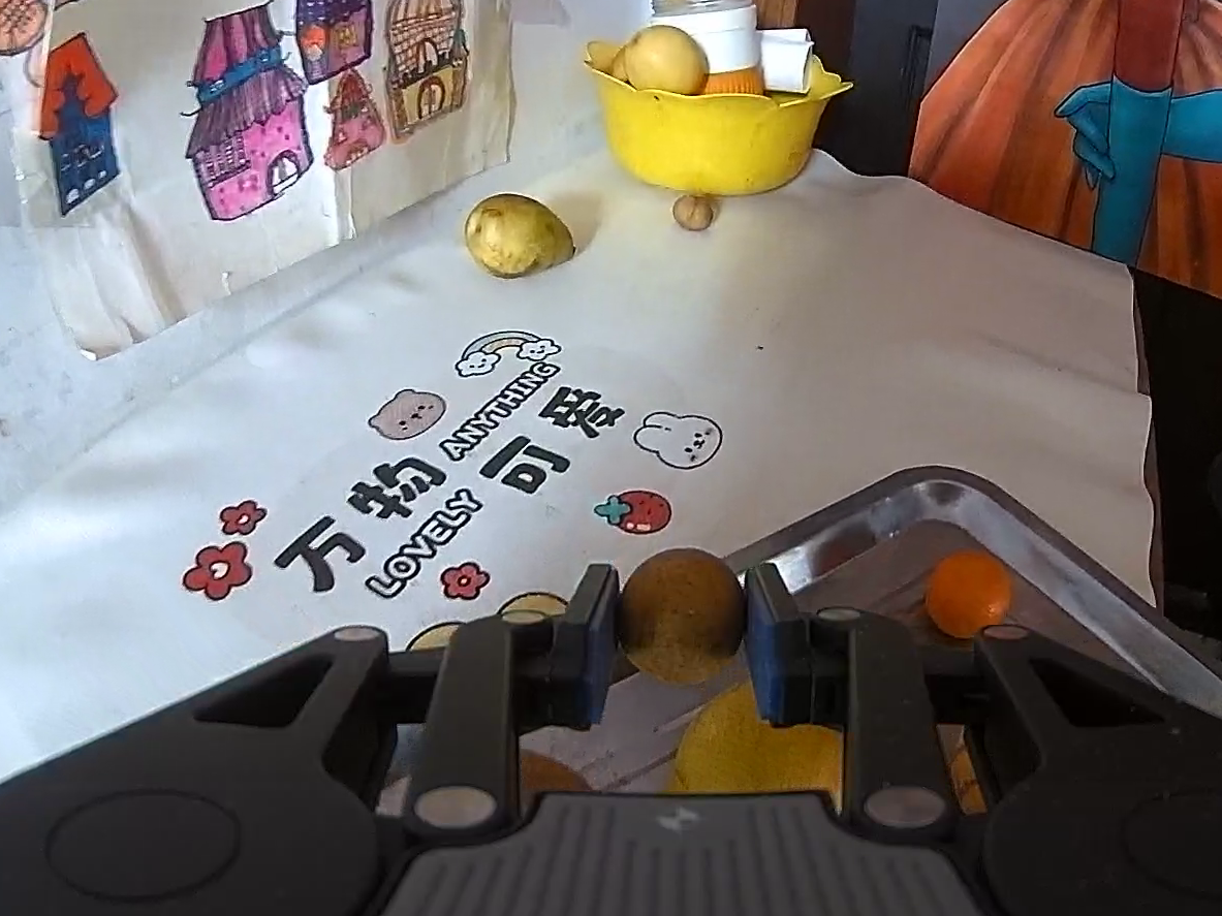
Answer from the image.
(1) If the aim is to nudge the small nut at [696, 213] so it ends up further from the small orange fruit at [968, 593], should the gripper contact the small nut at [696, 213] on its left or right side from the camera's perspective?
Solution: Right.
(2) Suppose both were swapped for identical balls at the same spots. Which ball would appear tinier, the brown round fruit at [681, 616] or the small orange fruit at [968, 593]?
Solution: The small orange fruit.
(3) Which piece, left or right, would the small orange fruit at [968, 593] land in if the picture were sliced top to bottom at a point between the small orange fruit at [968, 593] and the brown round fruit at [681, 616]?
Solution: Right.
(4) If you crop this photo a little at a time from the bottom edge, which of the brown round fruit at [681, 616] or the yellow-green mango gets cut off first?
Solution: The brown round fruit.
